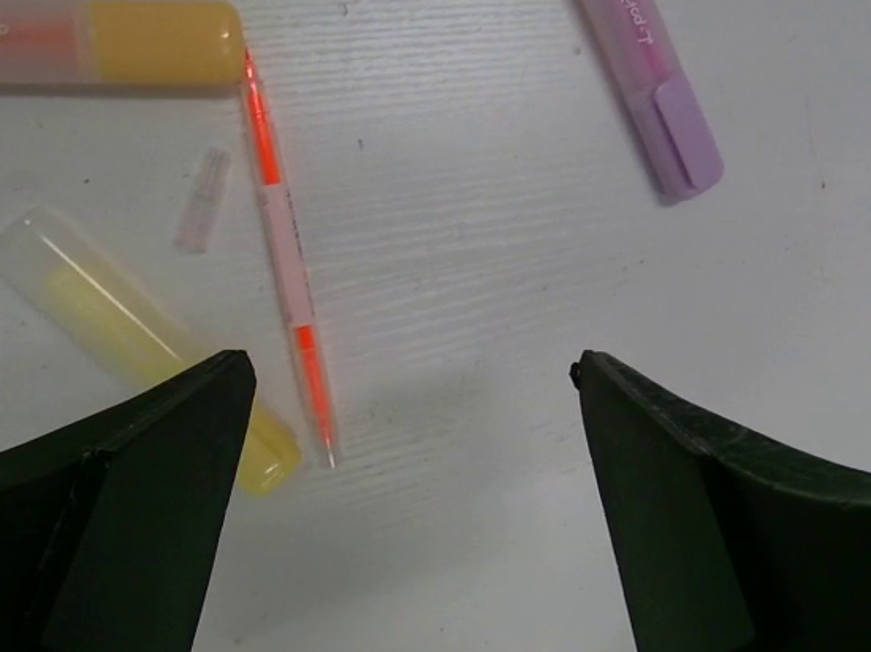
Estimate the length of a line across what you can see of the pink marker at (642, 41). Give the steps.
True size ≈ 2.2 cm
Opposite edges: (606, 57), (665, 32)
Apparent size = √((665 − 606)² + (57 − 32)²) = 64 px
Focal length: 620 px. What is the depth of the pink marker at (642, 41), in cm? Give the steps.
Distance = focal length × true size ÷ apparent size = 620 × 2.2 ÷ 64 = 21.3 cm
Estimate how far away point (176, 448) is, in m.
0.108
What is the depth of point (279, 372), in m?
0.218
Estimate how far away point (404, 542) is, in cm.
23.9
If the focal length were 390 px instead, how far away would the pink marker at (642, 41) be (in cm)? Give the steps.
Distance = focal length × true size ÷ apparent size = 390 × 2.2 ÷ 64 = 13.4 cm
